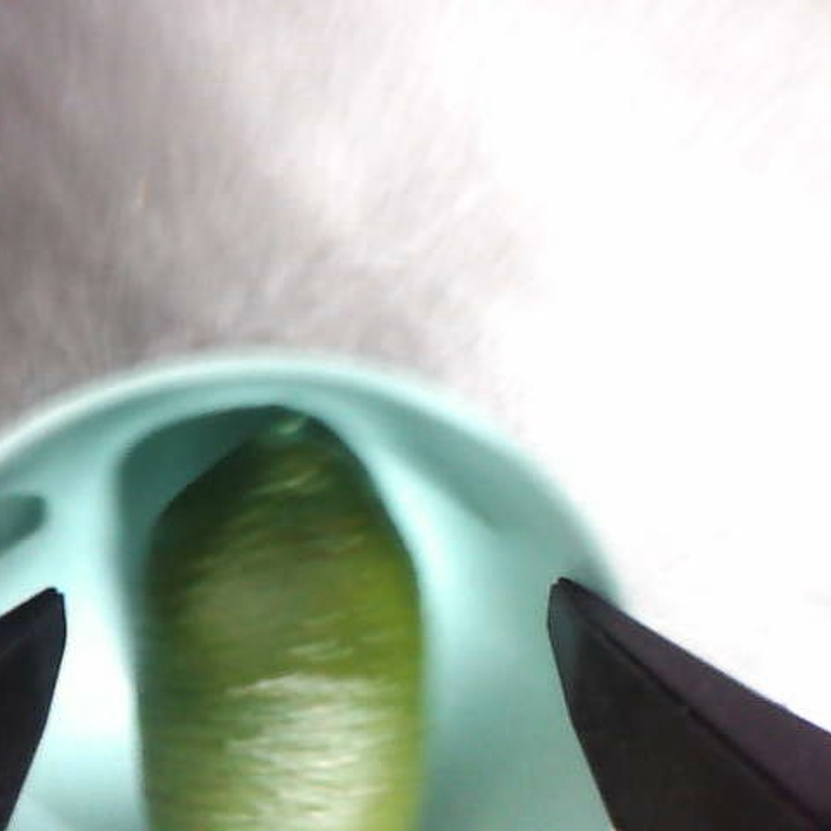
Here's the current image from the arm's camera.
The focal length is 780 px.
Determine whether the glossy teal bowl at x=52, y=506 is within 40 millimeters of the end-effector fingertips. No
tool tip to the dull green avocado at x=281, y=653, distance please About 0.011 meters.
